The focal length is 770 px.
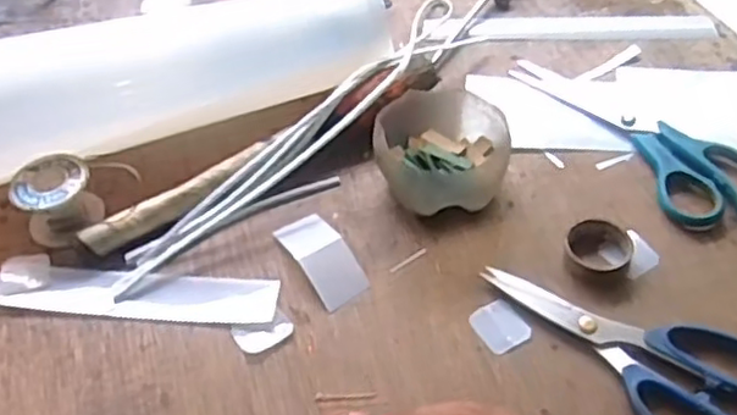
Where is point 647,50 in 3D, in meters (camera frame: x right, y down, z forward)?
(0.242, -0.135, 0.649)

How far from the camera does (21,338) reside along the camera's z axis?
492mm

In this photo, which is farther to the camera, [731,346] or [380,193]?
[380,193]

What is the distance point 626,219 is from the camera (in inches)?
20.66

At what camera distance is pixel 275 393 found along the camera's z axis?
459 millimetres

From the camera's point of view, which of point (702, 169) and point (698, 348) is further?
point (702, 169)

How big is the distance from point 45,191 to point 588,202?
371mm

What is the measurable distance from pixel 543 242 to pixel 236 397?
22.0cm

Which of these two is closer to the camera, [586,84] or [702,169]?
[702,169]

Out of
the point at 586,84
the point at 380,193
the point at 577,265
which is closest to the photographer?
the point at 577,265

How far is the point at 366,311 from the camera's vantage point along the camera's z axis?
49.1 centimetres

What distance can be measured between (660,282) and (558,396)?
0.11 meters

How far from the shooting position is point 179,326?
495 mm

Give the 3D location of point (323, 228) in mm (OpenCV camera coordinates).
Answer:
(-29, 14, 526)

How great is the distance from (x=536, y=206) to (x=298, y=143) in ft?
0.58

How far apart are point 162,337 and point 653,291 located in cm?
30.8

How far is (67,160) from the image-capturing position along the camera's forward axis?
1.760 ft

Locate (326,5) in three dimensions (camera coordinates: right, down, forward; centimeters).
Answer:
(-3.5, -17.2, 64.4)

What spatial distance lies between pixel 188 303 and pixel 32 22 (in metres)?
0.39

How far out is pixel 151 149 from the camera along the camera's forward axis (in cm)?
59.7

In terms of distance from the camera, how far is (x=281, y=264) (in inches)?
20.41

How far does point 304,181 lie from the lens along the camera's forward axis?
0.57 meters

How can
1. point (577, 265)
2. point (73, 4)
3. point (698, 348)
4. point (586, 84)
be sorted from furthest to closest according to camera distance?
point (73, 4)
point (586, 84)
point (577, 265)
point (698, 348)
